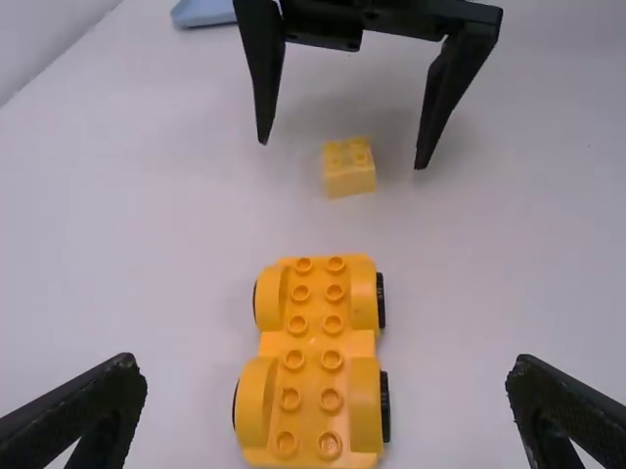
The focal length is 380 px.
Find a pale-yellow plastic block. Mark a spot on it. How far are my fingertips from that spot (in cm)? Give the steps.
Where the fingertips would meet: pixel (323, 376), depth ≈ 9.5 cm
Pale-yellow plastic block: pixel (348, 170), depth ≈ 23.3 cm
Ahead = object depth - fingertip depth = 23.3 - 9.5 = 13.8 cm
Right of the fingertips ≈ 1.6 cm
Down from the fingertips ≈ -7.6 cm
Distance = √(ahead² + right² + down²) = √(13.8² + 1.6² + (-7.6)²) = 15.8 cm
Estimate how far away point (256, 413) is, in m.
0.142
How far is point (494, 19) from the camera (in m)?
0.191
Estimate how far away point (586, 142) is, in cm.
24.7
